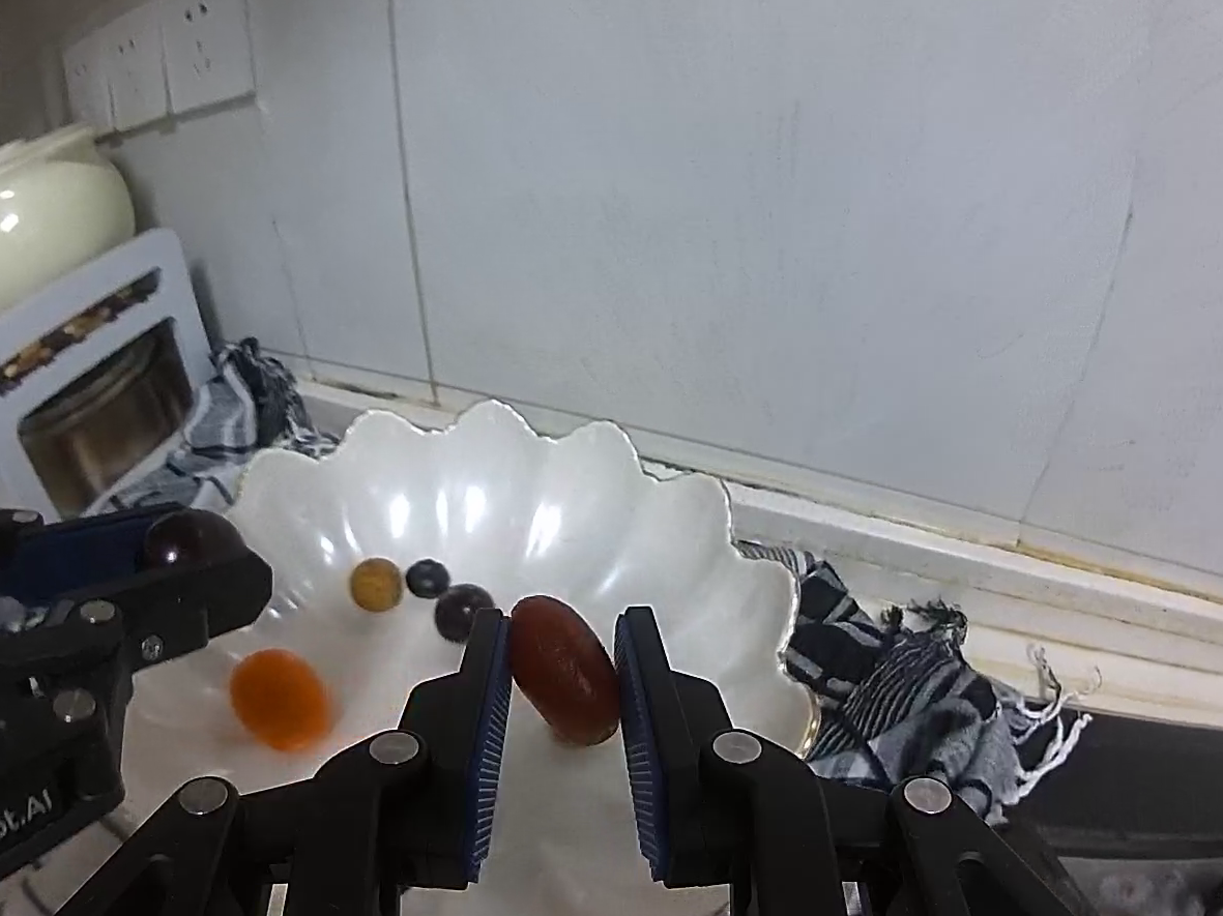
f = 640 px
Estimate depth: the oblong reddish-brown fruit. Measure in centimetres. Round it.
11
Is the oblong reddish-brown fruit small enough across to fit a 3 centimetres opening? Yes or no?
yes
